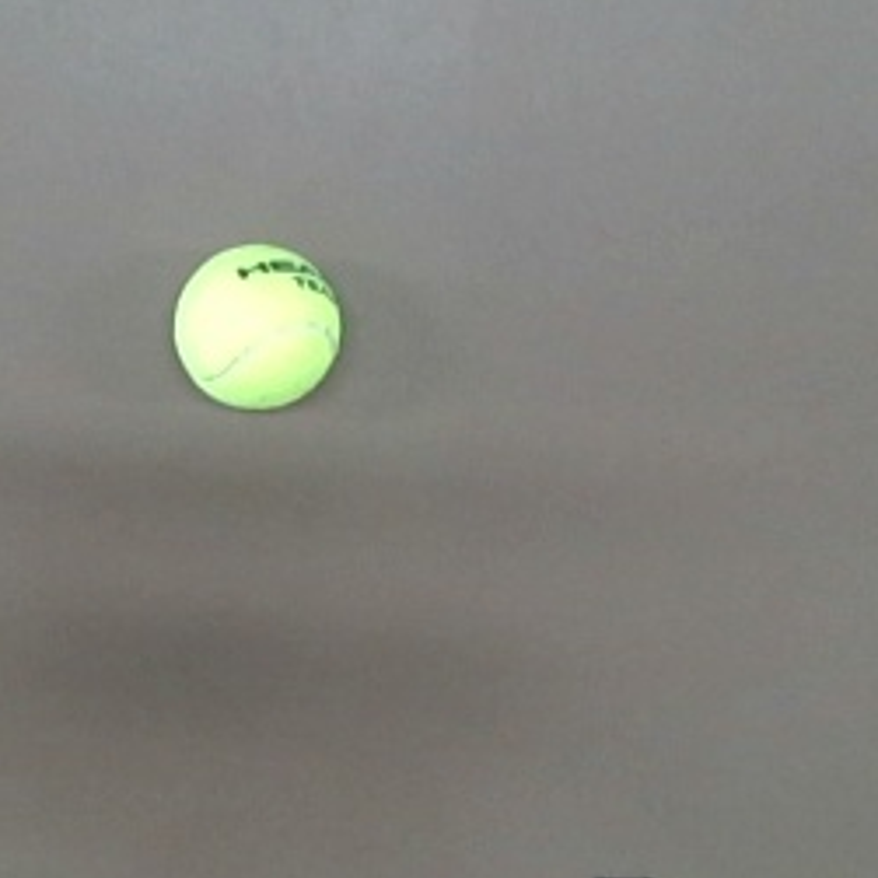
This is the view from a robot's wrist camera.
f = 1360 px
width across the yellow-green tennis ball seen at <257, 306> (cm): 6
